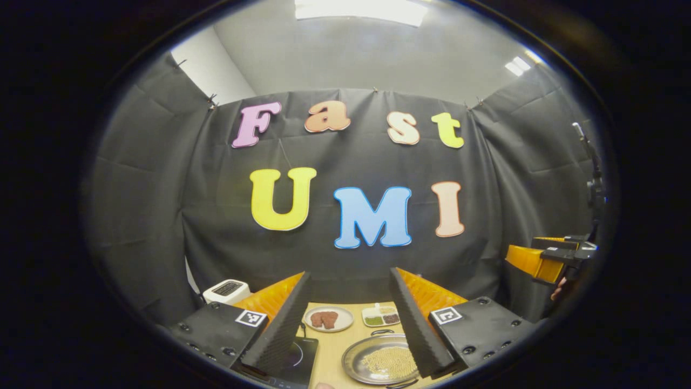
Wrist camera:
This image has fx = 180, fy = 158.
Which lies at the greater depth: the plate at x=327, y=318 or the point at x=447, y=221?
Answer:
The point at x=447, y=221 sits farther back.
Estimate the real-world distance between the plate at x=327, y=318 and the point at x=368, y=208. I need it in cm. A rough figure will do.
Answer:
Roughly 60 centimetres.
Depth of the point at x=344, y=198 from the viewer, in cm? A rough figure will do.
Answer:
Looks like 77 centimetres.
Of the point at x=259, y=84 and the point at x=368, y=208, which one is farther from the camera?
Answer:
The point at x=259, y=84 is deeper.
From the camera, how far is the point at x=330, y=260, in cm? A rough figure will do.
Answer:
It's 74 centimetres away.
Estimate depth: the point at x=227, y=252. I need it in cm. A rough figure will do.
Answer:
Maybe 74 centimetres.
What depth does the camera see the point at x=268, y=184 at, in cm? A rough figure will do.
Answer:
That's 78 centimetres.
